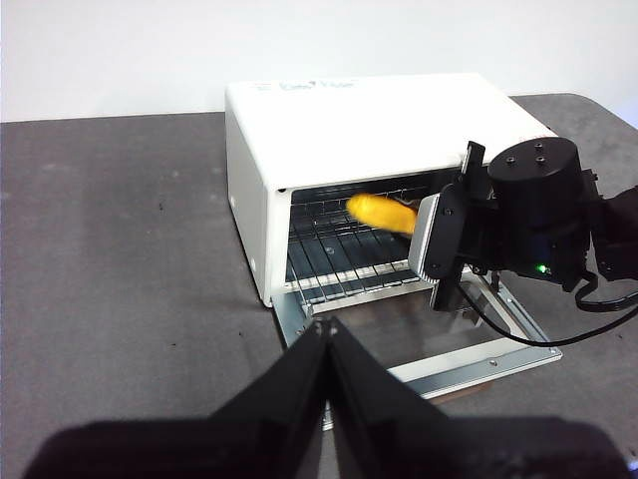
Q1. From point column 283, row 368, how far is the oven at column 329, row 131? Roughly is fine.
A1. 41 centimetres

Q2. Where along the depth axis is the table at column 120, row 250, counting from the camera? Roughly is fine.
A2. 59 centimetres

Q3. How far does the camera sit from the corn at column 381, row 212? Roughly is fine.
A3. 45 centimetres

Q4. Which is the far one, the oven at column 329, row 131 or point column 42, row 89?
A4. point column 42, row 89

